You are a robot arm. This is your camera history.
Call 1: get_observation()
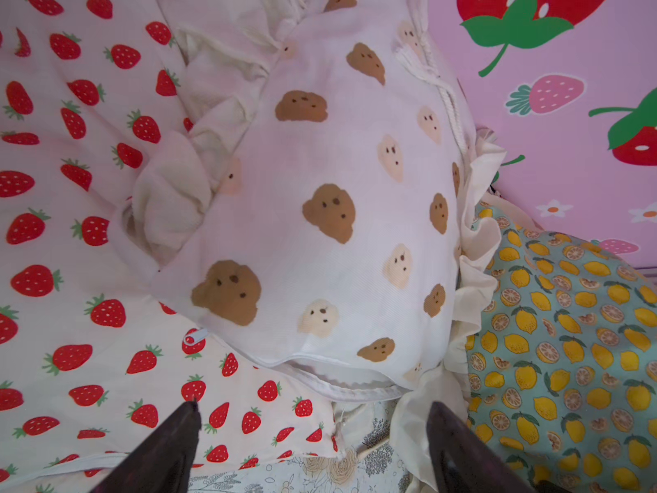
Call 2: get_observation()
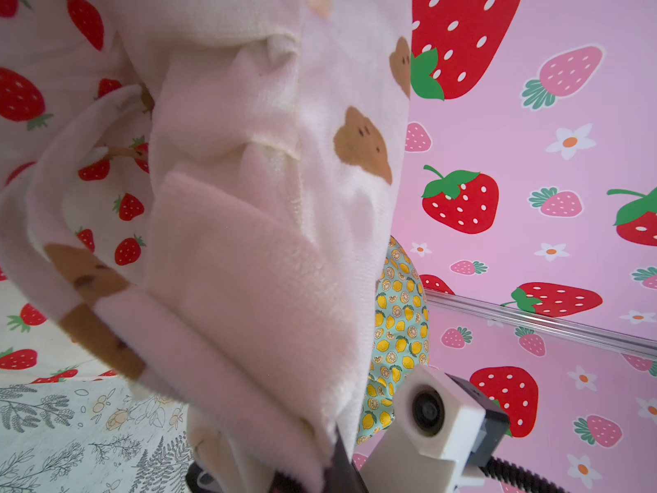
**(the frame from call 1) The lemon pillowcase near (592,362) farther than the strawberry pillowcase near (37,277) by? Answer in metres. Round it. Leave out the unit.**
0.16

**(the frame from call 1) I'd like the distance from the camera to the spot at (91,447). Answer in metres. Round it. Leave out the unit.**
0.19

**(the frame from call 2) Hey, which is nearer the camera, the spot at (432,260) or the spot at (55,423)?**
spot at (55,423)

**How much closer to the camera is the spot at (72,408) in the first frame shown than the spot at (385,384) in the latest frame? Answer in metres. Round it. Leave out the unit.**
0.30

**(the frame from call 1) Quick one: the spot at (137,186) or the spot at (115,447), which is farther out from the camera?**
spot at (115,447)

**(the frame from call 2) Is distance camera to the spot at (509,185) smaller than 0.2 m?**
no

